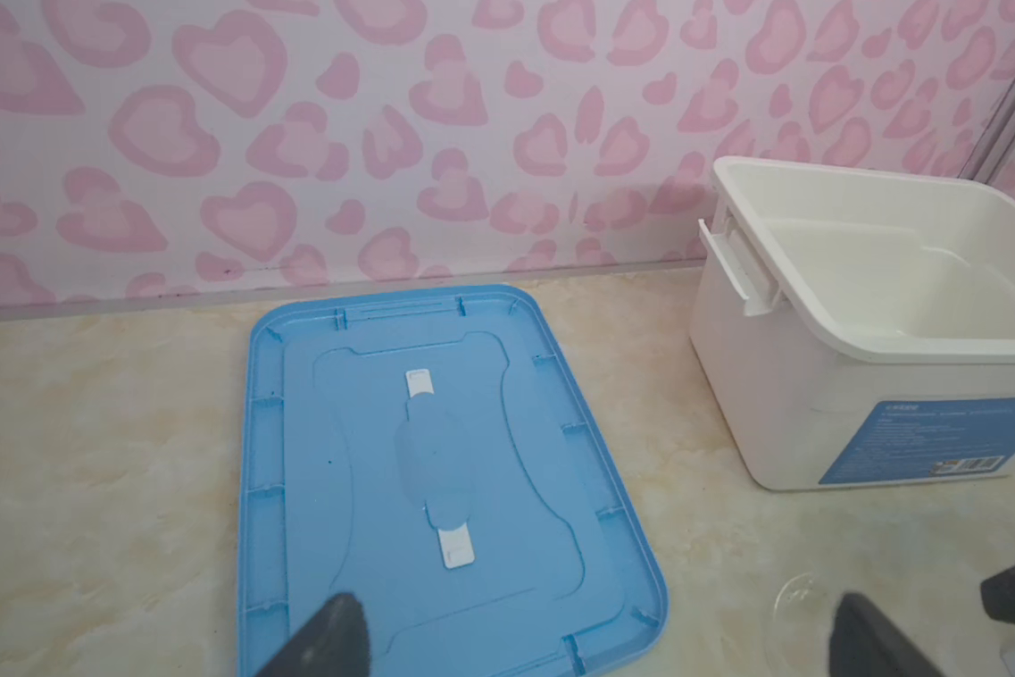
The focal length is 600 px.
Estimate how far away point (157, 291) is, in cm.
53.6
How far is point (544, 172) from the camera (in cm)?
61.1
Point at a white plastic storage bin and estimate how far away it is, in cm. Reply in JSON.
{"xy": [950, 288], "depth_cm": 63.1}
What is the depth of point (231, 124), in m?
0.480
